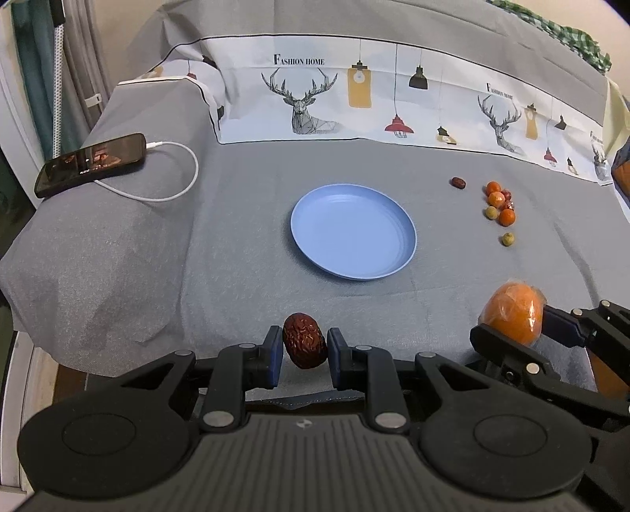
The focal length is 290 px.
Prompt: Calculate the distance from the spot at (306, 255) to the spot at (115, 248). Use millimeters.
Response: 248

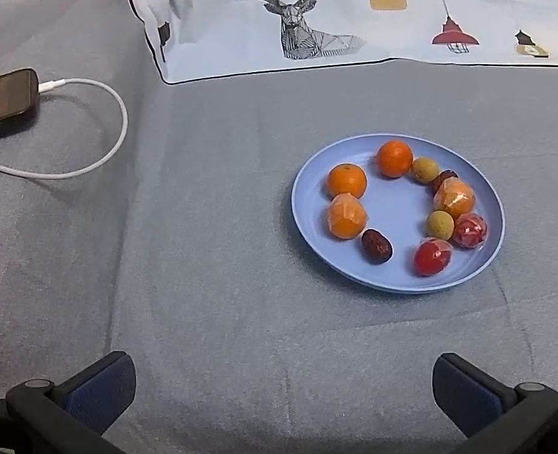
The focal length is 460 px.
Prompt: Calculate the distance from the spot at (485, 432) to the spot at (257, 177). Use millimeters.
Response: 409

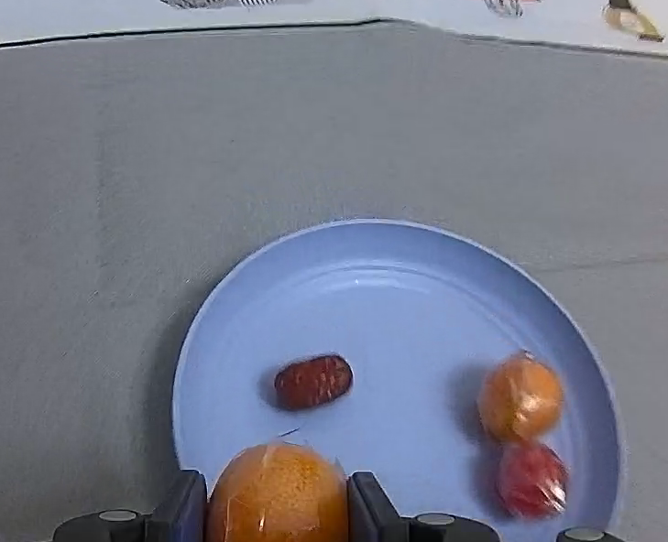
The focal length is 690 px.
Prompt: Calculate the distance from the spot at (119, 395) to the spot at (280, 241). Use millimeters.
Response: 97

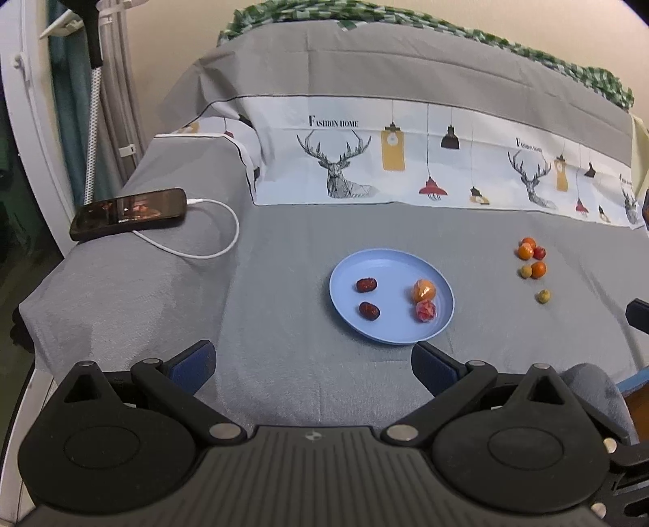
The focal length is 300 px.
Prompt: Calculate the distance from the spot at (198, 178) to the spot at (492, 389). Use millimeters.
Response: 458

